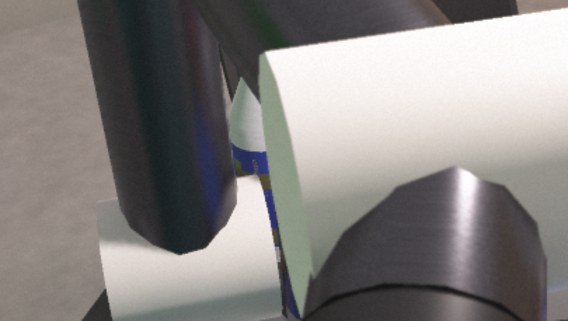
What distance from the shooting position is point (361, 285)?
27.9cm

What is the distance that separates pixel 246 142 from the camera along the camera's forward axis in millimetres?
805

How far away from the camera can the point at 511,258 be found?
286 millimetres

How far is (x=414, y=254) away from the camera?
11.01 inches

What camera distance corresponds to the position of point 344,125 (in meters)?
0.30

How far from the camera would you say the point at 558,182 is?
0.30 metres

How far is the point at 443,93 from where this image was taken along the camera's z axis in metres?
0.30

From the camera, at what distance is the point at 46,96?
9.599 feet
